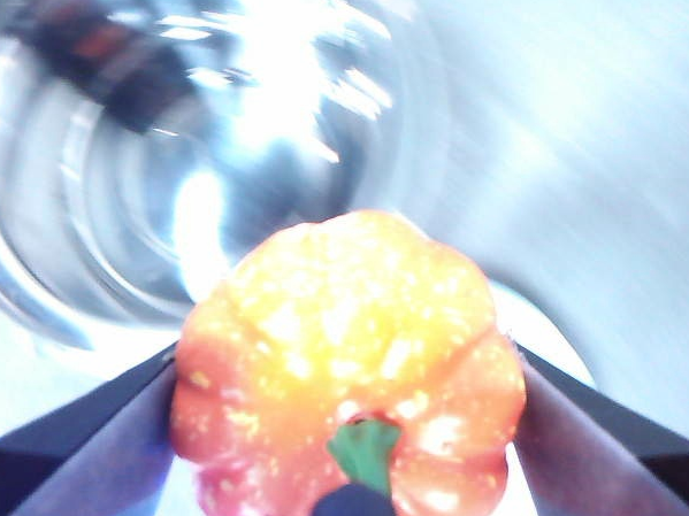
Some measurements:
Question: Give the depth of pixel (x=567, y=295) relative to the camera. Use cm.
Answer: 36.7

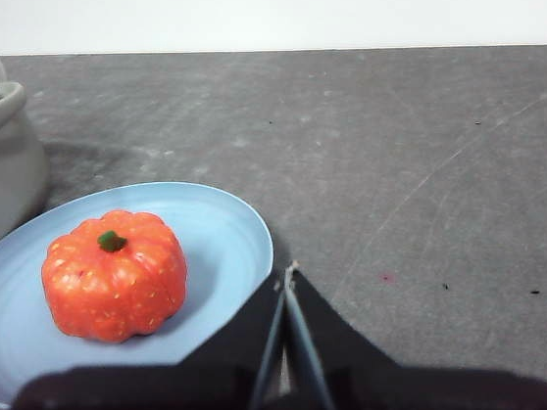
Question: Give the depth of pixel (x=225, y=230) relative to the camera. Use cm.
Answer: 33.8

